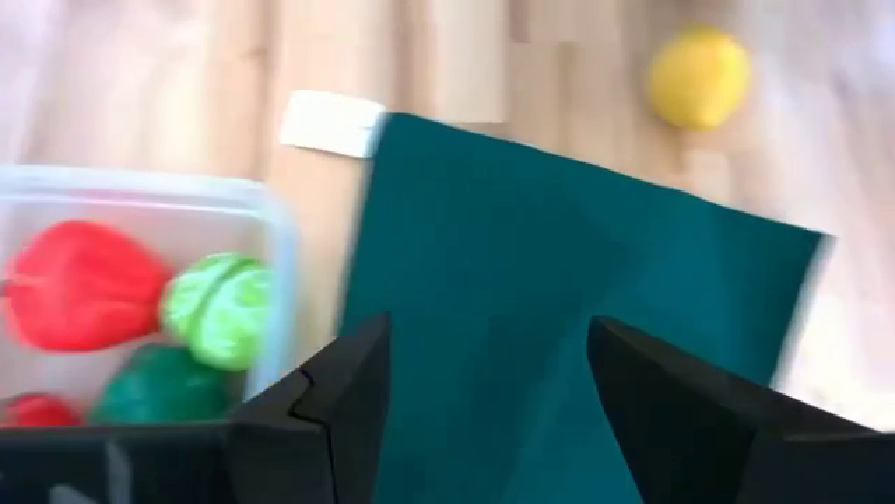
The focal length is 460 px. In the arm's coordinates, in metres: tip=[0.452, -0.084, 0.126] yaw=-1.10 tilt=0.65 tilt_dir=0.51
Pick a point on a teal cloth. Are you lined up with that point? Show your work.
Teal cloth: pixel (518, 240)
Spot straight below the gripper: (472, 363)
Error right in the image ~ 0.024 m
Error up in the image ~ 0.061 m
Image right, in the arm's axes = (cos(yaw), sin(yaw)) = (cos(-1.10), sin(-1.10)) = (0.454, -0.891)
Image up, in the arm's axes = (-sin(yaw), cos(yaw)) = (0.891, 0.454)
Move = error right * image right + error up * image up = 0.024 * (0.454, -0.891) + 0.061 * (0.891, 0.454) = (0.065, 0.006) m
Target = tip + move = (0.452, -0.084) + (0.065, 0.006) = (0.517, -0.078) m
Distance to move = sqrt(0.065**2 + 0.006**2) = 0.065 m
Lined up (within 0.02 m)? 0.065 >= 0.02, so no
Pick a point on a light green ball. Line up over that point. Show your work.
Light green ball: pixel (216, 303)
Spot straight below the gripper: (472, 363)
Error right in the image ~ -0.109 m
Error up in the image ~ 0.022 m
Image right, in the arm's axes = (cos(yaw), sin(yaw)) = (cos(-1.10), sin(-1.10)) = (0.454, -0.891)
Image up, in the arm's axes = (-sin(yaw), cos(yaw)) = (0.891, 0.454)
Move = error right * image right + error up * image up = -0.109 * (0.454, -0.891) + 0.022 * (0.891, 0.454) = (-0.030, 0.107) m
Target = tip + move = (0.452, -0.084) + (-0.030, 0.107) = (0.422, 0.023) m
Distance to move = sqrt((-0.030)**2 + 0.107**2) = 0.111 m
Lined up already (within 0.02 m)? 0.111 >= 0.02, so no
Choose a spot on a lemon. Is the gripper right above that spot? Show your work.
Lemon: pixel (697, 86)
Spot straight below the gripper: (472, 363)
Error right in the image ~ 0.111 m
Error up in the image ~ 0.130 m
Image right, in the arm's axes = (cos(yaw), sin(yaw)) = (cos(-1.10), sin(-1.10)) = (0.454, -0.891)
Image up, in the arm's axes = (-sin(yaw), cos(yaw)) = (0.891, 0.454)
Move = error right * image right + error up * image up = 0.111 * (0.454, -0.891) + 0.130 * (0.891, 0.454) = (0.166, -0.040) m
Target = tip + move = (0.452, -0.084) + (0.166, -0.040) = (0.618, -0.124) m
Distance to move = sqrt(0.166**2 + (-0.040)**2) = 0.171 m
Lined up (within 0.02 m)? 0.171 >= 0.02, so no
